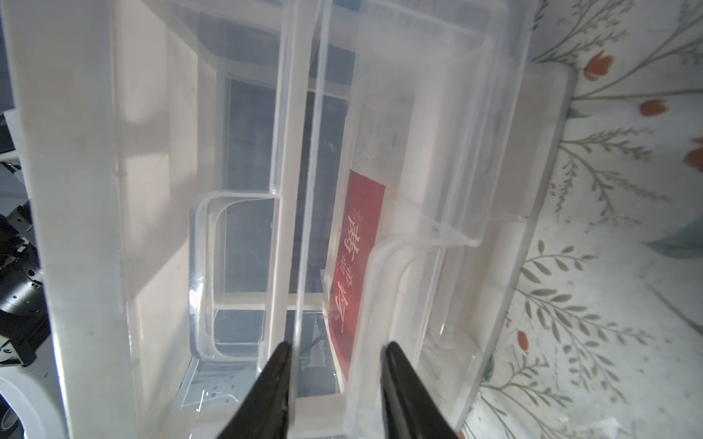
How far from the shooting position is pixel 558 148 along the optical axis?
127mm

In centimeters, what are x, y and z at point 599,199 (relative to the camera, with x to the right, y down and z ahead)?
(11.6, -0.7, 11.0)

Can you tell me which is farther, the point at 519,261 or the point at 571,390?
the point at 519,261

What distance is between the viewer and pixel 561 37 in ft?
0.423

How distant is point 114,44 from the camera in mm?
75

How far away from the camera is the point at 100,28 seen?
0.239 ft

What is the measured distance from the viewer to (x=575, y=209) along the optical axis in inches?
4.66

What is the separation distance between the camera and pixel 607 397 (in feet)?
0.336

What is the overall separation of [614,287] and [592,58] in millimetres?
98

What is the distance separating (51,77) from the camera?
0.233 ft

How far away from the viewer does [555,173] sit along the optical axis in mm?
127

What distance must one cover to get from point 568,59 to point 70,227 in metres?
0.227

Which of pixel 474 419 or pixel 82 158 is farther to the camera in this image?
pixel 474 419

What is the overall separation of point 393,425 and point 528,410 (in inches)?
4.12

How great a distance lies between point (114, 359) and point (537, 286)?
0.676 ft

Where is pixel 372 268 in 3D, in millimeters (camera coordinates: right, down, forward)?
(11, 18, 88)

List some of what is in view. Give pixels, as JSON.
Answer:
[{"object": "red postcard", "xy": [357, 247]}, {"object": "clear drawer", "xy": [490, 190]}]

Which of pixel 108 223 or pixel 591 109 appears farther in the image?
pixel 591 109
